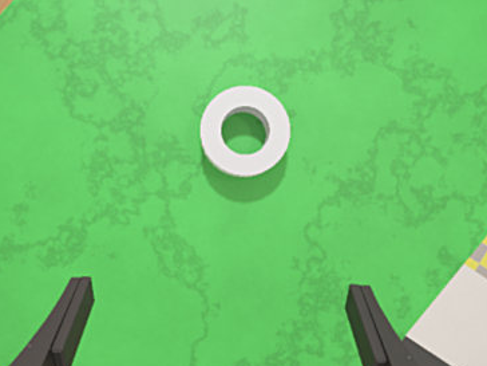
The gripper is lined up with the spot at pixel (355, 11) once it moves 9.1 cm right and 2.5 cm up.
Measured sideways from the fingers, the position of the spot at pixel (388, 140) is 11.4 cm right.
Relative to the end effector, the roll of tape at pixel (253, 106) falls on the right.
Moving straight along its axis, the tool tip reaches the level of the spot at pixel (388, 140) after 20.8 cm.
